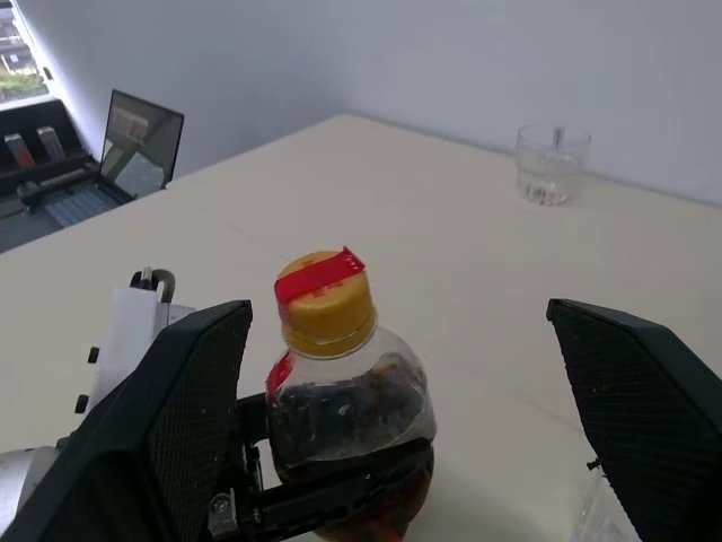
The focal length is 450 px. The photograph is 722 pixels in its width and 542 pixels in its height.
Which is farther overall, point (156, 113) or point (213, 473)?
point (156, 113)

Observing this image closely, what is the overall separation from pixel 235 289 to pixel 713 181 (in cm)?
56.7

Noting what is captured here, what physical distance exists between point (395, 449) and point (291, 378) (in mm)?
45

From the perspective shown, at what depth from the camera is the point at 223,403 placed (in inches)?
3.29

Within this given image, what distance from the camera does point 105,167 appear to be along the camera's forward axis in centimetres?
97.6

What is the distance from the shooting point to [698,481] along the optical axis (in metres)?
0.061

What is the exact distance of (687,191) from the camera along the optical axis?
54.7cm

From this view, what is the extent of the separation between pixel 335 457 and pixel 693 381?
0.111 m

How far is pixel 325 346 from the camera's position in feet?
0.437

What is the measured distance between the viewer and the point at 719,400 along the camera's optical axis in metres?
0.062

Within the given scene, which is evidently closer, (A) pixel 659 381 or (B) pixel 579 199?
(A) pixel 659 381

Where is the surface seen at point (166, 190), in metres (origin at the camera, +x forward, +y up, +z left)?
(0.676, 0.122, 0.287)

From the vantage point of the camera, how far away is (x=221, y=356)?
0.273 ft

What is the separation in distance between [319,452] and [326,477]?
1.1cm

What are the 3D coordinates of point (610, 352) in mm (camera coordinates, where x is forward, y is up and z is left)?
(80, -15, -47)

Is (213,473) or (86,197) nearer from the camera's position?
(213,473)

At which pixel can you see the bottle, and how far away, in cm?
[339,395], 14.3 cm

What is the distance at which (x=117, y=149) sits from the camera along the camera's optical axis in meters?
0.954
